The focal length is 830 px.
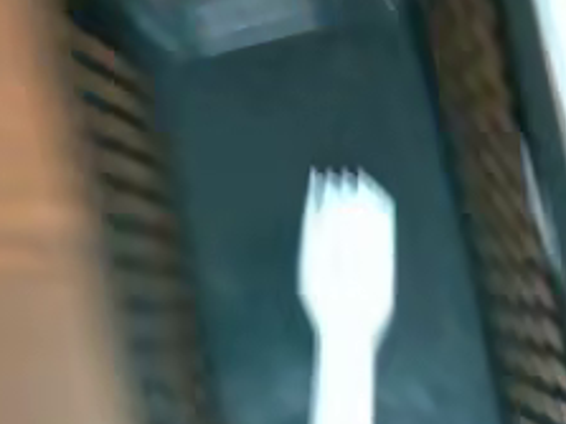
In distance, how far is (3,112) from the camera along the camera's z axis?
0.311 meters

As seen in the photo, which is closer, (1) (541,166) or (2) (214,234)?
(1) (541,166)

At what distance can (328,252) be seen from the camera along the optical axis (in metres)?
0.305

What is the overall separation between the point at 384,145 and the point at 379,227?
3.0cm

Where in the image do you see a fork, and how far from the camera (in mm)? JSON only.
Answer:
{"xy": [338, 404], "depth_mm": 302}

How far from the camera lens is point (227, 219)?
0.305 meters

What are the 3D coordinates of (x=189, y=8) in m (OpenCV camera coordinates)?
(-0.035, -0.073, 0.302)

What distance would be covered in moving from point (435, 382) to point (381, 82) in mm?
111

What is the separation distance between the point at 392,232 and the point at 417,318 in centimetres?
3.3

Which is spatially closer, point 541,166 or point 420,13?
point 541,166

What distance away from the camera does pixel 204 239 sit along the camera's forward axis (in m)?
0.305

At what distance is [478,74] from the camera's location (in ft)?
0.958

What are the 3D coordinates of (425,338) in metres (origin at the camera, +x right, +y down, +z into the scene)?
(0.051, 0.047, 0.304)

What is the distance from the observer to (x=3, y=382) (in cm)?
30.7

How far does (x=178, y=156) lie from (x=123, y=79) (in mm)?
46

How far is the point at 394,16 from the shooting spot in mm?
309

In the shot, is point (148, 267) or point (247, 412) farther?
point (247, 412)

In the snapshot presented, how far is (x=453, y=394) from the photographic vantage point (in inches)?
11.94
